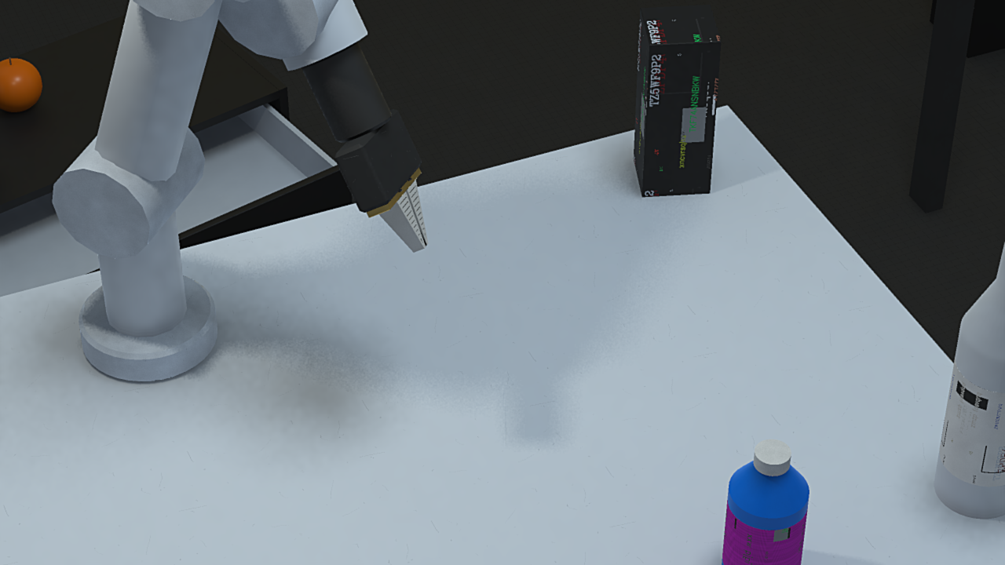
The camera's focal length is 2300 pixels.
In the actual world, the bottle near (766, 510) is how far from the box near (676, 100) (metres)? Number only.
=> 0.55
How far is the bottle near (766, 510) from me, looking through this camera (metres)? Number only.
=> 1.88
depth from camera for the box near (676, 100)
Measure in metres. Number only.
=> 2.29
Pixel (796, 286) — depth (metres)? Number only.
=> 2.26
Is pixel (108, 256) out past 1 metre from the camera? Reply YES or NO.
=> YES.
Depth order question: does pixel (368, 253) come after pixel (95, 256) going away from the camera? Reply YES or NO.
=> NO.
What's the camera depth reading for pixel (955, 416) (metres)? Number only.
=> 1.97
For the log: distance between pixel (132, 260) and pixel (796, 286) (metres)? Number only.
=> 0.65
